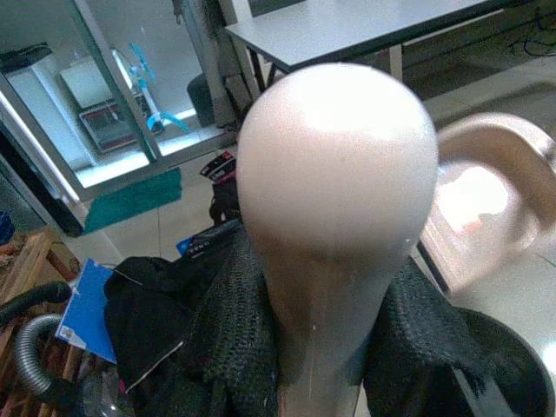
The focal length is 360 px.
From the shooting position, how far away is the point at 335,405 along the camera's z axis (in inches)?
3.20

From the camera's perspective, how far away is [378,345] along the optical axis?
0.064 metres

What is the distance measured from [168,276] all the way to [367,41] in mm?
615

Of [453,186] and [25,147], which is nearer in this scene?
[453,186]

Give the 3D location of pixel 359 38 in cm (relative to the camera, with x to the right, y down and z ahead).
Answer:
(13.2, -28.5, 58.6)

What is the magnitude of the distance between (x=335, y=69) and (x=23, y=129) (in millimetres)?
1866

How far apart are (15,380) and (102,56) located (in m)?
1.306

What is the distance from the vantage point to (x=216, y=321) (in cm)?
6.0

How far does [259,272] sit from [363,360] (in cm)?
2.7

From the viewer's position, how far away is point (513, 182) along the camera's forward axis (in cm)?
54.3

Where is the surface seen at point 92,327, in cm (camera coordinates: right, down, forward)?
(-36.6, 23.1, 69.0)

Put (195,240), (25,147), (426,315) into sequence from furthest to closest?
(25,147), (195,240), (426,315)

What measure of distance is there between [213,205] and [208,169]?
4.32 inches

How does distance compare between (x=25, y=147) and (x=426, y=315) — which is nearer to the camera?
(x=426, y=315)

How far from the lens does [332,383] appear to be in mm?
73

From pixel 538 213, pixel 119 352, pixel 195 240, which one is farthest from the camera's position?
pixel 195 240

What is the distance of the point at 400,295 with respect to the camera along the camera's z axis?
6.3cm

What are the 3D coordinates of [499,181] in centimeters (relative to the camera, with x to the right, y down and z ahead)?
(35.0, -4.5, 56.1)

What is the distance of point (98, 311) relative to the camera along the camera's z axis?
739 millimetres

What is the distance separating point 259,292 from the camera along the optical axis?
0.213ft

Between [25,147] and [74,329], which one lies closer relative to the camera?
[74,329]

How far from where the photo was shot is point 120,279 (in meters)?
0.767

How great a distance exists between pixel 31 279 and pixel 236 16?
1015mm
